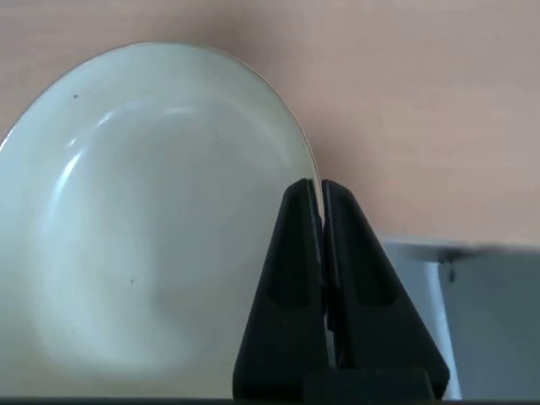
[INFO] true distance the spot at (110, 177) to the smaller bowl seen at (143, 214) (inches): 1
[INFO] distance from camera to the smaller bowl seen at (143, 214) (inches): 7
[INFO] the spot at (177, 331) z distance from camera (inches): 7
[INFO] the spot at (168, 163) z distance from camera (inches): 7
[INFO] depth at the spot at (74, 337) (inches): 7
